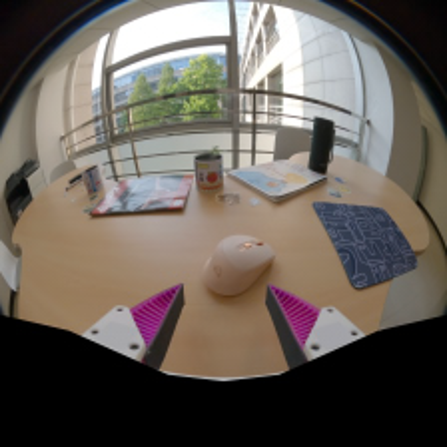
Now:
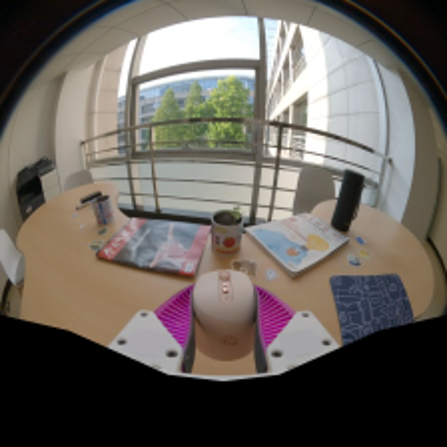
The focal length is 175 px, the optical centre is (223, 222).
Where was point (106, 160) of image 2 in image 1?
[86, 149]
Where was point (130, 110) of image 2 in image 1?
[106, 98]
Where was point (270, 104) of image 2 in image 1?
[244, 78]
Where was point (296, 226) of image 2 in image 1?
[274, 167]
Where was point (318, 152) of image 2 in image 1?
[295, 115]
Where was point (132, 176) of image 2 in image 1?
[113, 159]
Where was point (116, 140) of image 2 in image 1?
[94, 129]
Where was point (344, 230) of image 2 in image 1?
[322, 172]
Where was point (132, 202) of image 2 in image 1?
hidden
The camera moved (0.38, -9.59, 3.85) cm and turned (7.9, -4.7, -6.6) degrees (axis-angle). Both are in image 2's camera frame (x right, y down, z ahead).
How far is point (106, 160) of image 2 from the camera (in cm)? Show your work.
Match in image 1: (86, 149)
Lens distortion: too large to triangulate
Estimated depth: about 192.6 cm
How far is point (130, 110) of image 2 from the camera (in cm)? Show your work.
Match in image 1: (106, 98)
Lens distortion: too large to triangulate
Estimated depth: about 155.0 cm
